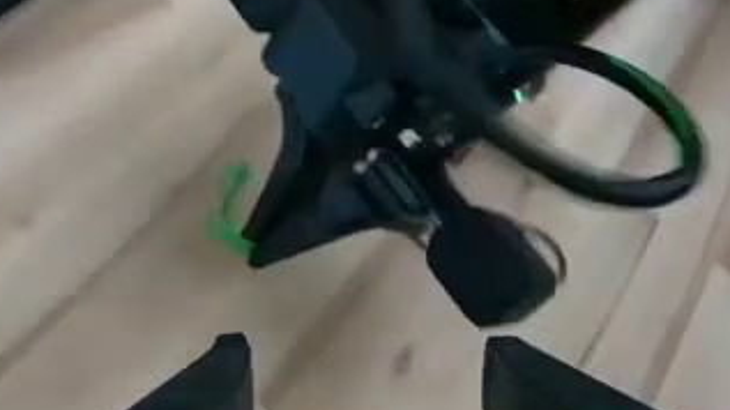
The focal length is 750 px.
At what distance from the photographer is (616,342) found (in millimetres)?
433

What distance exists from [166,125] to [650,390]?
304mm

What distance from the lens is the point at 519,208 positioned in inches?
17.85

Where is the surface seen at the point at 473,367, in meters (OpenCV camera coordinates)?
(0.055, 0.085, 0.391)

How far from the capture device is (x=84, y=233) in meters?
0.35

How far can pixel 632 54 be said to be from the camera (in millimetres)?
561

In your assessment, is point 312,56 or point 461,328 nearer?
point 312,56

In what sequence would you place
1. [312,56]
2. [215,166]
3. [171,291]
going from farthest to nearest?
[215,166], [171,291], [312,56]

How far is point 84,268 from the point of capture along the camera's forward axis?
33.9cm

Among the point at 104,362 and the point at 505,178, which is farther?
the point at 505,178

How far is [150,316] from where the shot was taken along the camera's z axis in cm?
34.0

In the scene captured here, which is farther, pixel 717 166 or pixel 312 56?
pixel 717 166

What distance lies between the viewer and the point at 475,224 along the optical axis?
275 mm

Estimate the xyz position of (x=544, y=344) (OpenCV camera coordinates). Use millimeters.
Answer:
(97, 77, 414)

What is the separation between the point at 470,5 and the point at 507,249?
9.0 centimetres

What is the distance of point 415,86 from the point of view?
0.841 feet

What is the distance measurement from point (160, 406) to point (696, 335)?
1.446 ft

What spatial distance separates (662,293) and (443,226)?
24.1 cm

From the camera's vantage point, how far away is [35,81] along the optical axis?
376mm

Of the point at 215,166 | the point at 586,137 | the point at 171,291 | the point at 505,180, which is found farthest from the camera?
the point at 586,137

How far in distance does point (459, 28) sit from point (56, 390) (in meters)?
0.22

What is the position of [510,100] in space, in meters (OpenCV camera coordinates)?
(0.055, -0.040, 0.295)

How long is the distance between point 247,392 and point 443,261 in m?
0.19
